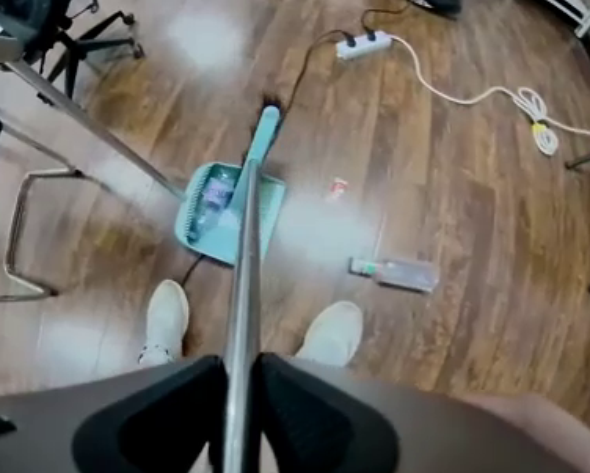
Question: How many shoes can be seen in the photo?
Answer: Two shoes.

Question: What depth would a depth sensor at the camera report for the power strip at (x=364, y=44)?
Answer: 27.0 inches from the camera.

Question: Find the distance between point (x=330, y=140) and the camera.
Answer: Point (x=330, y=140) sits about 26.1 inches away.

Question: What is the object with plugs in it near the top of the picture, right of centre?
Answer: It is a white power strip.

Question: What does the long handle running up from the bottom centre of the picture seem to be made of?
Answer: It seems to be made of shiny, silvery metal.

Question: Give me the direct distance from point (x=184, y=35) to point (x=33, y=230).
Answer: About 43.6 inches.

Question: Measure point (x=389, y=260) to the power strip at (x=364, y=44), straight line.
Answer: Looks like 27.9 inches.

